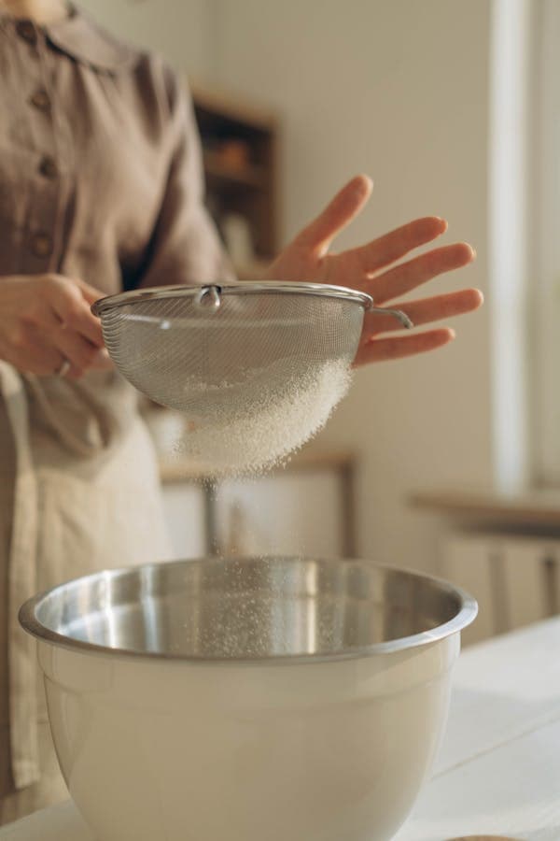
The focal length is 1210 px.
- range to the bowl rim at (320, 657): 62.7 cm
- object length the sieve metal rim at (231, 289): 17.6 cm
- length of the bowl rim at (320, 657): 24.3 cm
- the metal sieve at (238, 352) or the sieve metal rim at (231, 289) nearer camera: the sieve metal rim
